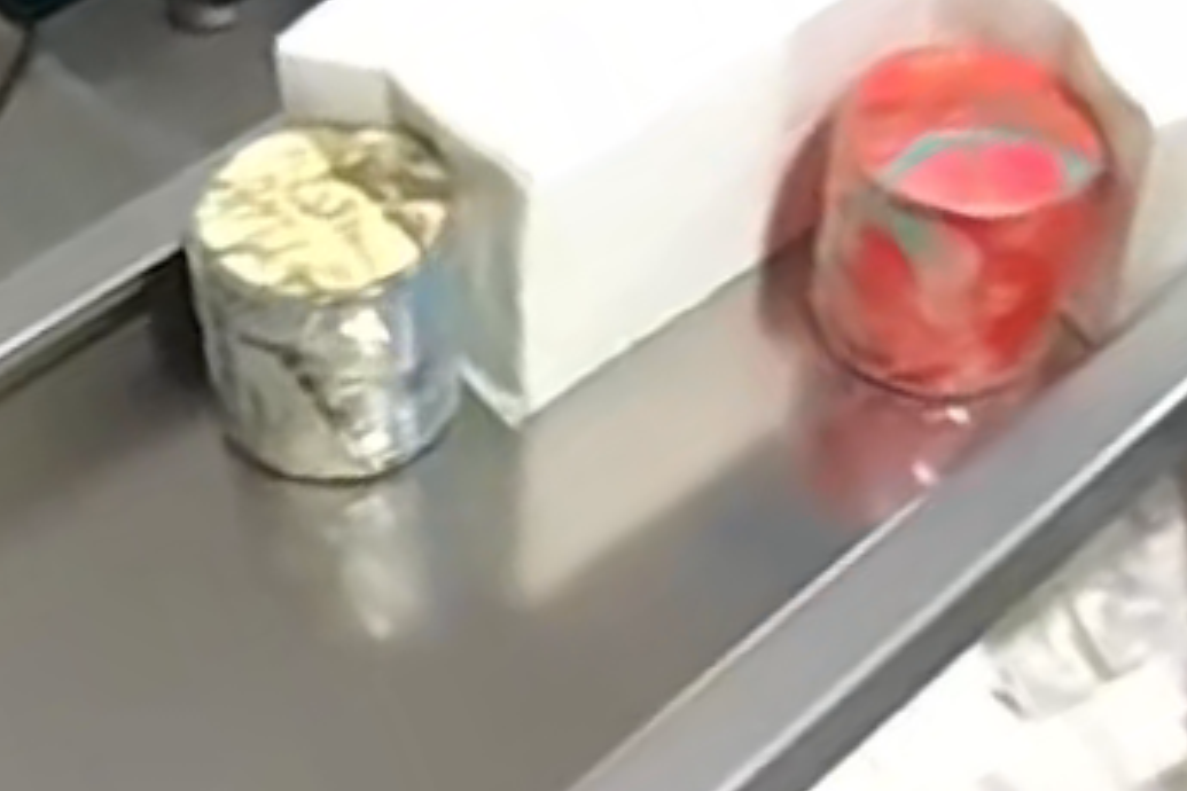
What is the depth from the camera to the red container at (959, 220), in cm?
69.9
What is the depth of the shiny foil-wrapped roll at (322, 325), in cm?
68.7
